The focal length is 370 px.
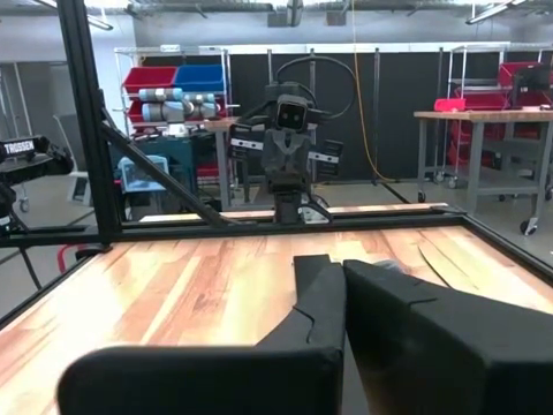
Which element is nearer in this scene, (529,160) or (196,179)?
(196,179)

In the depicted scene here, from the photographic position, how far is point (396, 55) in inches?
153.10

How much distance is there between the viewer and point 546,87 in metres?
3.03

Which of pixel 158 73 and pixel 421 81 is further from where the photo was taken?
pixel 421 81

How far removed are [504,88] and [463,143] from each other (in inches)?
31.65

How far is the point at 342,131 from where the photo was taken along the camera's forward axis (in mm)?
4026

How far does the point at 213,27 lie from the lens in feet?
14.33

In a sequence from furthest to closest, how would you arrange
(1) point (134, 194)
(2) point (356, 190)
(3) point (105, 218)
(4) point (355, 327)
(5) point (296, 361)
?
(2) point (356, 190) → (1) point (134, 194) → (3) point (105, 218) → (4) point (355, 327) → (5) point (296, 361)

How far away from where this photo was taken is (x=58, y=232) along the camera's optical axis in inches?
31.38

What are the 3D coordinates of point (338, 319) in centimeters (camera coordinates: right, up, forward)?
(1.1, -2.0, 6.4)

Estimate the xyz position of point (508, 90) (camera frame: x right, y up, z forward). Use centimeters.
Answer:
(217.8, 109.9, 334.0)

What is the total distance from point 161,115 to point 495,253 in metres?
2.39

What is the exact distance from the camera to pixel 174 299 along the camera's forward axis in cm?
53.1

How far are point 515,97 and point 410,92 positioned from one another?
1.08m

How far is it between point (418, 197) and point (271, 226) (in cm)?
291.5

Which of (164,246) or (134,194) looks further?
(134,194)

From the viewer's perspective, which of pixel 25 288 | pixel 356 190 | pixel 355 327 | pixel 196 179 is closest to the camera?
pixel 355 327

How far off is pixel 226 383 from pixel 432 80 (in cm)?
444.0

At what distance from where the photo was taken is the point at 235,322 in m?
0.47

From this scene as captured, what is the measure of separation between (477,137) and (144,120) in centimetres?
229.7

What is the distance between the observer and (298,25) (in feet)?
14.00

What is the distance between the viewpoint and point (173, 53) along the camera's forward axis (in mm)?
4082

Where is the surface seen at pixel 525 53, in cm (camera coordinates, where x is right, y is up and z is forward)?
(267.9, 165.5, 380.3)
